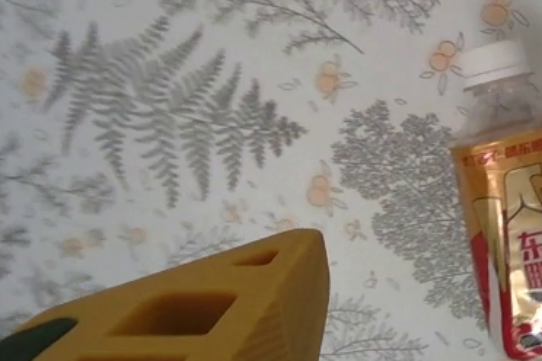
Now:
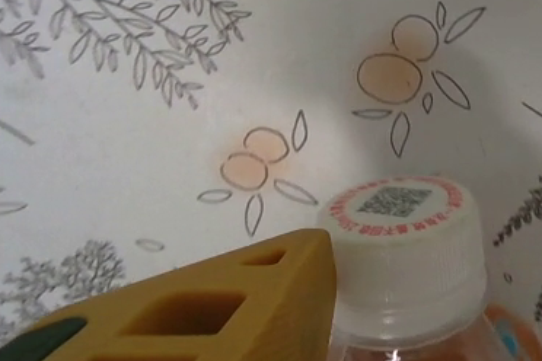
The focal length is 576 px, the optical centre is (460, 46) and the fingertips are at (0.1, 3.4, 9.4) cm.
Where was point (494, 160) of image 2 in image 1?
out of view
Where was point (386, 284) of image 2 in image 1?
[480, 62]
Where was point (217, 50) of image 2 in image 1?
[430, 8]
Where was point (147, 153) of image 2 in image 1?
[402, 55]
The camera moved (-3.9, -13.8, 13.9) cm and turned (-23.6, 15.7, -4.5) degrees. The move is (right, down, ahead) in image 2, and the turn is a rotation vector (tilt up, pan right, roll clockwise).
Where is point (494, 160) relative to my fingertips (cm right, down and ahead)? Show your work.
In image 1: out of view, so can't triangulate
Depth by eye ≈ 12.5 cm
Right of the camera = (x - centre x) × depth / focal length = (494 - 460) × 12.5 / 576 = 0.7 cm
Down from the camera = (y - centre y) × depth / focal length = (160 - 46) × 12.5 / 576 = 2.5 cm
Offset = (right, down, depth) - fingertips = (0.7, 2.5, 12.5) - (0.1, 3.4, 9.4) = (0.6, -0.9, 3.1) cm
Between the fingers? no
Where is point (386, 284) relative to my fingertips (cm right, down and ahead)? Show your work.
In image 1: (480, 62)
Lens distortion: small
Corrected for the turn = (480, 62) rotated by (23.6, -15.7, 4.5) degrees = (321, -197)
Shift in y = -197 - 284 = -481 px
Pixels from centre = -197 - 46 = -243 px
Depth = (focal length × move down - pixels from centre × move ahead) / shift = (576 × (-13.8) - (-243) × 13.9) / (-481) = (-7948.8 - (-3377.7)) / (-481) = -4571.1 / (-481) = 9.5 cm
Right of the camera = (x - centre x) × depth / focal length = (386 - 460) × 9.5 / 576 = -1.2 cm
Down from the camera = (y - centre y) × depth / focal length = (284 - 46) × 9.5 / 576 = 3.9 cm
Offset = (right, down, depth) - fingertips = (-1.2, 3.9, 9.5) - (0.1, 3.4, 9.4) = (-1.3, 0.5, 0.1) cm
Between the fingers? yes
